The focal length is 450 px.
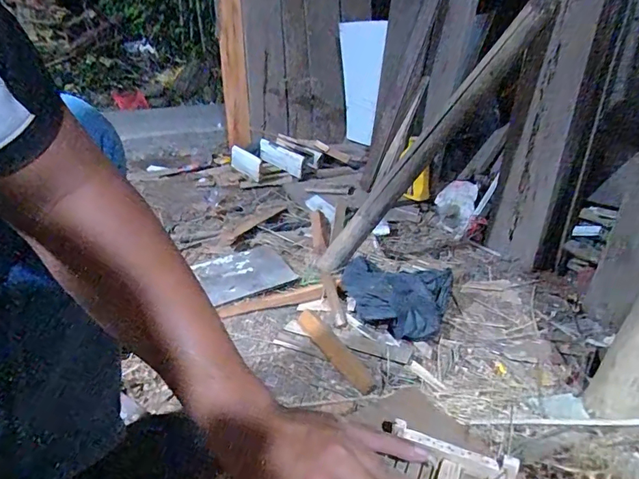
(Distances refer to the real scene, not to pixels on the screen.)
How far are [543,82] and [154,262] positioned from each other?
1105mm

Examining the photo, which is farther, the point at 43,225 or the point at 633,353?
the point at 633,353

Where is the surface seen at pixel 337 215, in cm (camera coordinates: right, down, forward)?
(5.5, -7.5, 137.2)

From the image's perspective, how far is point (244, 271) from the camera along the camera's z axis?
1111 mm

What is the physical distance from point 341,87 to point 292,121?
28.5 cm

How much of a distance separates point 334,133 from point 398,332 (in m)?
1.51

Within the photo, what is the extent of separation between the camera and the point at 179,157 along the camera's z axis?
98.52 inches

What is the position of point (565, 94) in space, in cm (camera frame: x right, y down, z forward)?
(60.9, -35.9, 110.6)

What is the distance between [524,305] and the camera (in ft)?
3.13

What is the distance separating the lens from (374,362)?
79.4 centimetres

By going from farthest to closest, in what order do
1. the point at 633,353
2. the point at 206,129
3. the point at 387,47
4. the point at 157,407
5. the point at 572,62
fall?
1. the point at 206,129
2. the point at 387,47
3. the point at 572,62
4. the point at 157,407
5. the point at 633,353

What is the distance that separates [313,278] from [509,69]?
775 millimetres

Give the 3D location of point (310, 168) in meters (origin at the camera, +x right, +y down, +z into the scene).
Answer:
(-0.037, -0.298, 1.890)

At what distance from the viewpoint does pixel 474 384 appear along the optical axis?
2.421 feet

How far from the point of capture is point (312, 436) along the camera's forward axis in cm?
32.4

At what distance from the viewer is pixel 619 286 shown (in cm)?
90.2

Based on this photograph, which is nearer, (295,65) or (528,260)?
(528,260)

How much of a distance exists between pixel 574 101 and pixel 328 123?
1.26m

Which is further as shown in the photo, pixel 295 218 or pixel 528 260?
pixel 295 218

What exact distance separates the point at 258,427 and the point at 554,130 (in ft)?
3.61

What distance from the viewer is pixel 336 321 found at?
0.91m

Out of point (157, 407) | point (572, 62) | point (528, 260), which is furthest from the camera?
point (528, 260)

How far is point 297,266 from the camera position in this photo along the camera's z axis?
1.14 metres
